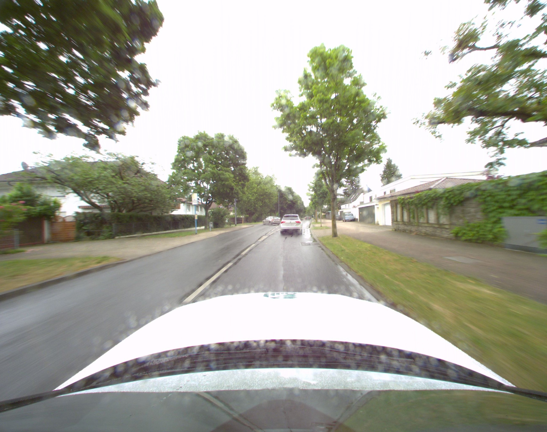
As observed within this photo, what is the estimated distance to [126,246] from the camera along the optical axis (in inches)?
410

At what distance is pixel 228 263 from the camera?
21.3 ft

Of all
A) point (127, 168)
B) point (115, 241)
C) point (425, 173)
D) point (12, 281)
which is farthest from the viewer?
point (425, 173)

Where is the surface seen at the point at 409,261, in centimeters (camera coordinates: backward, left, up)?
(-570, -368, -127)

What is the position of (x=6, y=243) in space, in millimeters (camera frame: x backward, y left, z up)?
(-9426, 12489, -1289)

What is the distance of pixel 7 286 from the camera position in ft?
13.6

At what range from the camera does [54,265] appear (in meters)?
6.14

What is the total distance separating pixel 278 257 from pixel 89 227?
54.8ft

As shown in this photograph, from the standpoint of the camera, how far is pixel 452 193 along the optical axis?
336 inches

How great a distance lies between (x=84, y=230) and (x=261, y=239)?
1382 centimetres

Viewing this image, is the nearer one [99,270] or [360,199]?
[99,270]

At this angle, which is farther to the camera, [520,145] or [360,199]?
[360,199]

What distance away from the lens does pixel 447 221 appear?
29.5 feet

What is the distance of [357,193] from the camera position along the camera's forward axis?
70.8 m

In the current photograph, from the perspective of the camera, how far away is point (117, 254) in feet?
26.1

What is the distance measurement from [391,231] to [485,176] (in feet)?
80.9

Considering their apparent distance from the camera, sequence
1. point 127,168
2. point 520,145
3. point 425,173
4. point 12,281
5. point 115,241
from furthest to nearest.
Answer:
point 425,173, point 127,168, point 115,241, point 520,145, point 12,281

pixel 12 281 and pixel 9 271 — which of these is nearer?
pixel 12 281

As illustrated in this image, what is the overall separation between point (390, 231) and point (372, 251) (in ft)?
23.4

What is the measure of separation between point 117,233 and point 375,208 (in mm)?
25866

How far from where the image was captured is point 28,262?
22.2 ft

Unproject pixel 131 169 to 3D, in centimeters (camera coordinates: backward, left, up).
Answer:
(-1740, 1242, 380)

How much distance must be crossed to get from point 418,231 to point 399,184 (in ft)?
81.7
